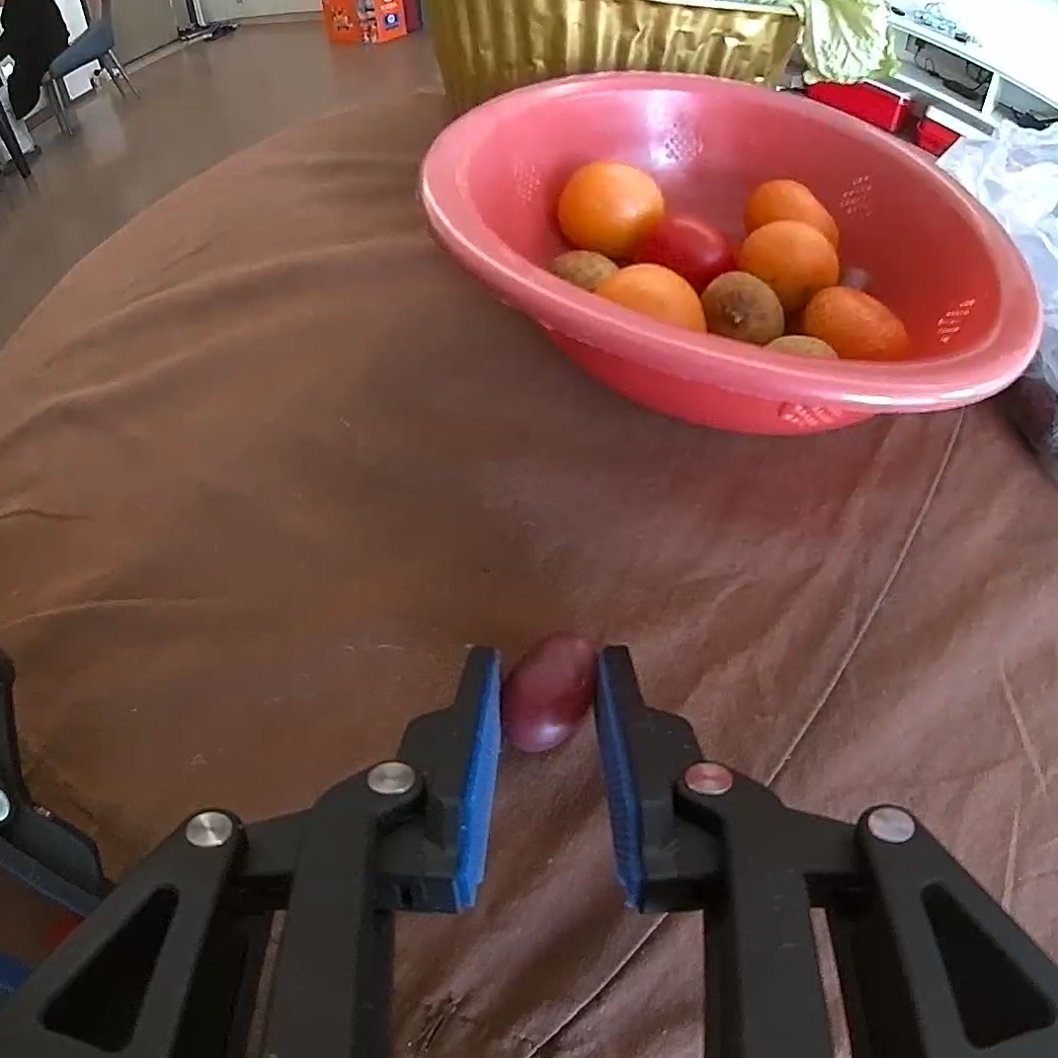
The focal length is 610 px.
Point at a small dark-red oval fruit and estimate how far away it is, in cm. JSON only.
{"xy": [545, 692], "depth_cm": 11.5}
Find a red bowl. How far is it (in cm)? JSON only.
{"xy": [710, 140], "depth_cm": 21.4}
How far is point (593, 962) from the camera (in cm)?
9.8
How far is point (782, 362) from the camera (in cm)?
10.7
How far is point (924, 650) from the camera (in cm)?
13.3
